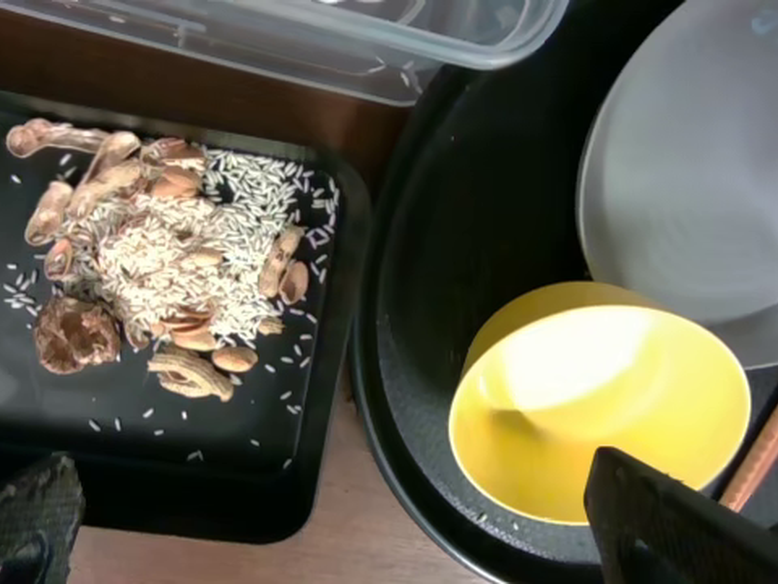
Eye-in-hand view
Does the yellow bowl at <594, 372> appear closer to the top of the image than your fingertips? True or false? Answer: True
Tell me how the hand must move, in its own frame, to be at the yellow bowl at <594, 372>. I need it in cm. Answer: Right by 13.2 cm, down by 8.3 cm, forward by 15.4 cm
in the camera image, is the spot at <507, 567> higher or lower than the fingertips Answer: Lower
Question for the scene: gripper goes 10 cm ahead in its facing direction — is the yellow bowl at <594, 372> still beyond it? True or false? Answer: True
